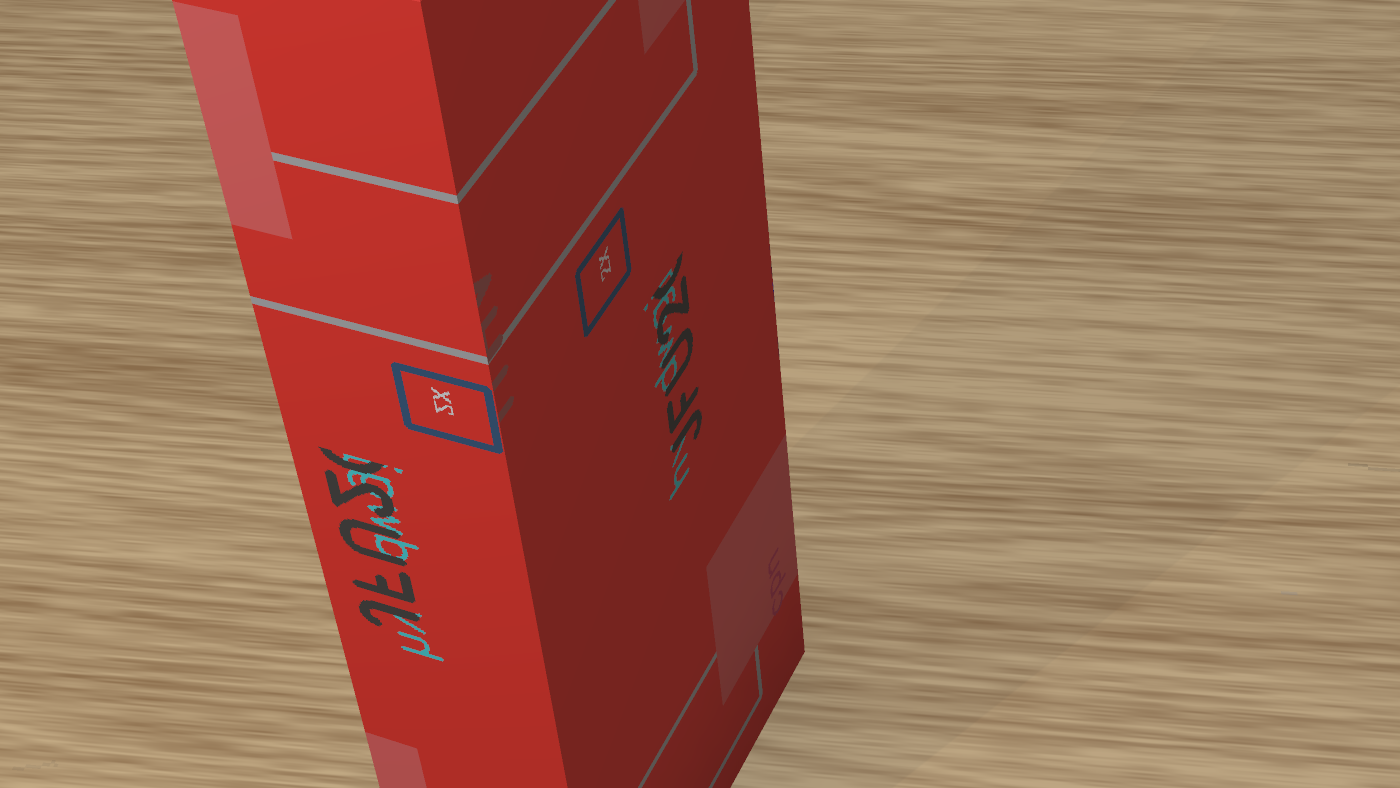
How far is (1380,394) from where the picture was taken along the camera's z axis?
0.542 meters

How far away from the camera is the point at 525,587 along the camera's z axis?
0.381m

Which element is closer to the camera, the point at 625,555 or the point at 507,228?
the point at 507,228

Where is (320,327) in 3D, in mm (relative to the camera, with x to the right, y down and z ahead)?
(-50, -9, 361)

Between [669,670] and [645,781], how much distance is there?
0.062 ft

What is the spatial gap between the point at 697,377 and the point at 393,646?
6.3 cm

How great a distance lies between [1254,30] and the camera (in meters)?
0.632

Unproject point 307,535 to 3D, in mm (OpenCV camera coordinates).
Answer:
(-78, 28, 539)

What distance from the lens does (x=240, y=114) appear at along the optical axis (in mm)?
338

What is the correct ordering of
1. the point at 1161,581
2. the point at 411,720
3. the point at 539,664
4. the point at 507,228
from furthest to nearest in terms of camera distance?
the point at 1161,581 → the point at 411,720 → the point at 539,664 → the point at 507,228

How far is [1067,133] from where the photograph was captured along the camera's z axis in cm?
61.0

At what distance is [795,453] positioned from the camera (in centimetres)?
54.4

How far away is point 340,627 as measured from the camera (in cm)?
40.8

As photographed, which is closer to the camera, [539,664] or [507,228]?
[507,228]

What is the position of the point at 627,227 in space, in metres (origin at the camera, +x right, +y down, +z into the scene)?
(-0.010, -0.023, 0.382)

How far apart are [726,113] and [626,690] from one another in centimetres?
9.1

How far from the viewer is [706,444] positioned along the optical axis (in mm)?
431

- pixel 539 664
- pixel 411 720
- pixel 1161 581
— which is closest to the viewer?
pixel 539 664

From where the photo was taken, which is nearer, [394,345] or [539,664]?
[394,345]

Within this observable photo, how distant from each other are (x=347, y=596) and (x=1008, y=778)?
0.138 metres

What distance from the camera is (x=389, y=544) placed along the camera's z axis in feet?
1.272

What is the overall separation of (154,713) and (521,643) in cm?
14.3

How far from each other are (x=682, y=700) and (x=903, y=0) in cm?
25.5
